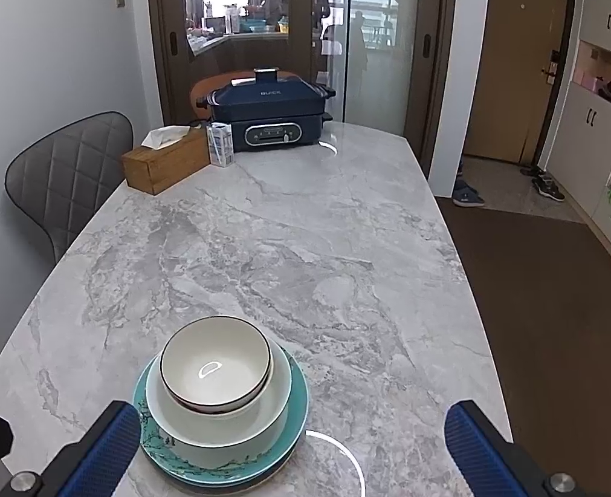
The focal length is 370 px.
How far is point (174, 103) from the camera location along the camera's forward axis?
1.94m

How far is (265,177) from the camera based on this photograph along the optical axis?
3.038 feet

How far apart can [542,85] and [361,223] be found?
2.98 m

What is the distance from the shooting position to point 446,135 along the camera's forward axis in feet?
6.74

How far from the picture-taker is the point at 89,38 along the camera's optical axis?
120.9 centimetres

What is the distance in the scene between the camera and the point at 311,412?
0.44m

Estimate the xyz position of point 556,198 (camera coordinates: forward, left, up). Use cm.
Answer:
(255.6, -206.8, 48.1)

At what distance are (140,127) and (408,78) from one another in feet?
5.14

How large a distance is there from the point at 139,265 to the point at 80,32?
3.998ft

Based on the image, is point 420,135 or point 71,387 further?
point 420,135

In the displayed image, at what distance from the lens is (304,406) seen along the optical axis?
1.282 feet

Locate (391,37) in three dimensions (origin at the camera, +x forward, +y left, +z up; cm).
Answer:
(187.7, -50.0, 123.9)

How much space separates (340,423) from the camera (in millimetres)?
427

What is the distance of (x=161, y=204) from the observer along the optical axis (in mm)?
831

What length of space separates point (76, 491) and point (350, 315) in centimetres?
52.6

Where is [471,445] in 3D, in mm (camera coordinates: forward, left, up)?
(92, -51, -57)

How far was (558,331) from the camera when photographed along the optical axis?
4.902 feet

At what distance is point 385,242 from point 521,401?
1.05 metres

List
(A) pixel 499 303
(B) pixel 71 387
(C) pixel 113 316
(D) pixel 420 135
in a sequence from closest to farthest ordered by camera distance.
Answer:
(B) pixel 71 387, (C) pixel 113 316, (A) pixel 499 303, (D) pixel 420 135

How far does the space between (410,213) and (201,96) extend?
38.31 inches

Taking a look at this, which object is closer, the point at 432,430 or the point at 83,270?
the point at 432,430

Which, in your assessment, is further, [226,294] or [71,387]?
[226,294]

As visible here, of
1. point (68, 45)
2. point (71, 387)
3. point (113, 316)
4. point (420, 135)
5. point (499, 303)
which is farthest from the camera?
point (420, 135)
